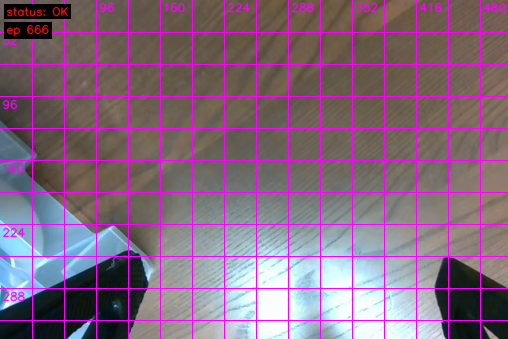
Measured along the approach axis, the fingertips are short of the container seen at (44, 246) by 182 mm.
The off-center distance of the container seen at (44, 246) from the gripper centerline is 255 mm to the left.
